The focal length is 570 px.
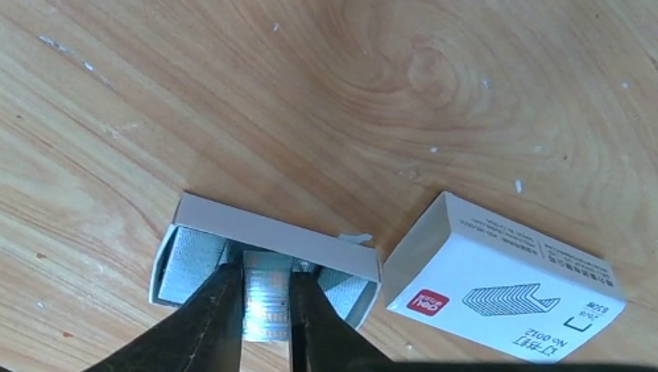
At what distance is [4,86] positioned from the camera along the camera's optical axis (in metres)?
0.125

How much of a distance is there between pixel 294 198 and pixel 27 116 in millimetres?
68

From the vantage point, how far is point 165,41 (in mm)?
121

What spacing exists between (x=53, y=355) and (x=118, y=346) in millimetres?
24

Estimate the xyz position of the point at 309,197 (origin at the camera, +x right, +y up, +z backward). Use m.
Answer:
(-0.005, -0.003, -0.146)

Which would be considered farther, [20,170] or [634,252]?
[634,252]

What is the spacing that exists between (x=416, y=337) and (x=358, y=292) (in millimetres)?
39

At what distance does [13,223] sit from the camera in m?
0.147

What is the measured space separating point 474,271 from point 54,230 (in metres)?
0.111

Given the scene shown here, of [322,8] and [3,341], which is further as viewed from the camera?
[3,341]

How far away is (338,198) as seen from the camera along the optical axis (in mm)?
146

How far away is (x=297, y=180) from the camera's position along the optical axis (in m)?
0.143

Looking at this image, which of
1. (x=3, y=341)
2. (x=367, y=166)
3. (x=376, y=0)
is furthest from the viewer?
(x=3, y=341)

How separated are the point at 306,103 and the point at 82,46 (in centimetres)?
5.1

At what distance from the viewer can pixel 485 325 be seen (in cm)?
15.0

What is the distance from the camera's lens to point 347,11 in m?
0.119

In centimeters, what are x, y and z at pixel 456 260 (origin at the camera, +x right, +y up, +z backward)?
(3.0, -1.8, -13.7)

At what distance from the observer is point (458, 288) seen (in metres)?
0.142

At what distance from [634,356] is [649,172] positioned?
0.242ft

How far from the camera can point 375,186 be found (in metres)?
0.144

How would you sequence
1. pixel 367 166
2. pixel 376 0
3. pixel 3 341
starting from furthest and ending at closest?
1. pixel 3 341
2. pixel 367 166
3. pixel 376 0

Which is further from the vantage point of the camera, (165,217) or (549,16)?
(165,217)

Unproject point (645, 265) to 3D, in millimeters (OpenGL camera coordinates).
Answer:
(88, -22, -163)
